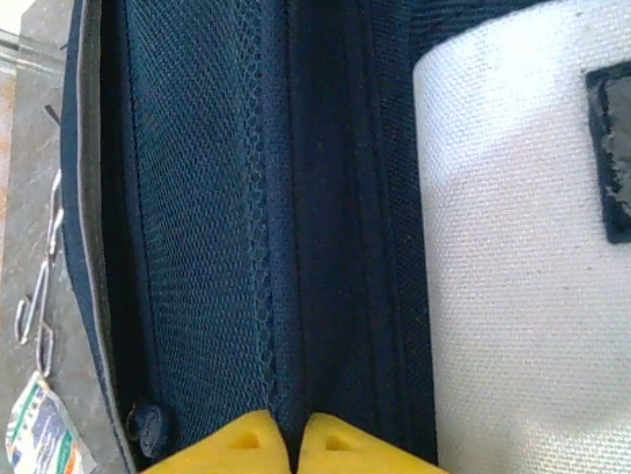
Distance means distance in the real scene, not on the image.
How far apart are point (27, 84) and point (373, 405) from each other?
58.0cm

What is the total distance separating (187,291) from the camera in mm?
125

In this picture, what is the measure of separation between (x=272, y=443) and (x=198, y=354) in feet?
0.157

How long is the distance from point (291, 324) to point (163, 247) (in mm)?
54

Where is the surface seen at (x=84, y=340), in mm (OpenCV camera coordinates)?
(-179, 80, 403)

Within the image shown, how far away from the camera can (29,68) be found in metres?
0.558

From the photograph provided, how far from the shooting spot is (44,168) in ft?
1.632

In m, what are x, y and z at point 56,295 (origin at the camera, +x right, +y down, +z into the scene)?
(-0.224, 0.051, 0.448)

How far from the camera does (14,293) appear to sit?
1.714ft

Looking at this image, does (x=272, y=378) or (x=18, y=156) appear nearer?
(x=272, y=378)

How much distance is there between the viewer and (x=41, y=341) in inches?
18.14

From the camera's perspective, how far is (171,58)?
12.5 cm

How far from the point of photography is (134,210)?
139 mm

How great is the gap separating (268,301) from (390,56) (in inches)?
3.08

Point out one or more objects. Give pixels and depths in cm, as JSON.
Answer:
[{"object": "printed tag", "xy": [50, 447], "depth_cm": 41.6}]

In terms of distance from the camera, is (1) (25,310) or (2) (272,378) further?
(1) (25,310)

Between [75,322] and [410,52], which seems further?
[75,322]

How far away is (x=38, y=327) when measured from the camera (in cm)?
46.5
